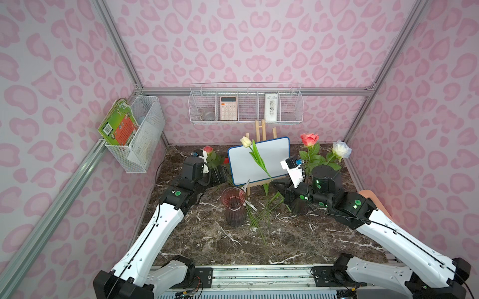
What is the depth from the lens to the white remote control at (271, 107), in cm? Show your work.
True size: about 13.6 cm
Edge pixels: (271, 93), (271, 121)
Apparent size = 121 - 93 = 28 px
Focal length: about 190 px
Depth = focal length * true size / apparent size = 190 * 13.6 / 28 = 92.3 cm
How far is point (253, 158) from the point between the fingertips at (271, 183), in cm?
11.0
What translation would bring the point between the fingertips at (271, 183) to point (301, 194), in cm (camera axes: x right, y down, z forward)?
7.9, 2.1, -9.5
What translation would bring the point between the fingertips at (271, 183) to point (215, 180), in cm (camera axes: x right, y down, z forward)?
-19.8, -0.7, 1.8
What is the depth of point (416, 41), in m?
0.751
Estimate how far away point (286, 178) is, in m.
0.608
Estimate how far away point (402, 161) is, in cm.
84.1
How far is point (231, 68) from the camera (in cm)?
91.2
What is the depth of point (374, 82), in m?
0.944
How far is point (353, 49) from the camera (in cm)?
84.7
